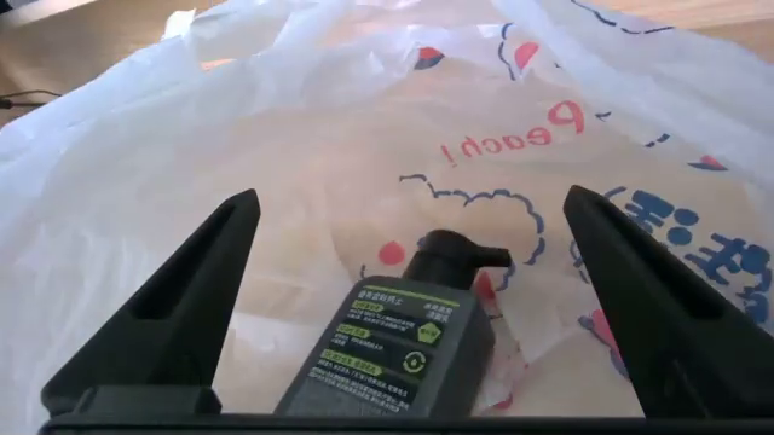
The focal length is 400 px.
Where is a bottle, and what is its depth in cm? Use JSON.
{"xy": [396, 363], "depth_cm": 13.9}
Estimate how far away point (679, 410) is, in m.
0.07
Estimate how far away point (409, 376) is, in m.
0.14
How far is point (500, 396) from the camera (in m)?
0.16
